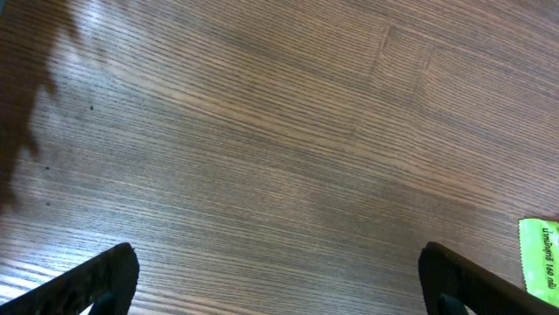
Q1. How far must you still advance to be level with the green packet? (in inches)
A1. 4.2 in

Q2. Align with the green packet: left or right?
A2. right

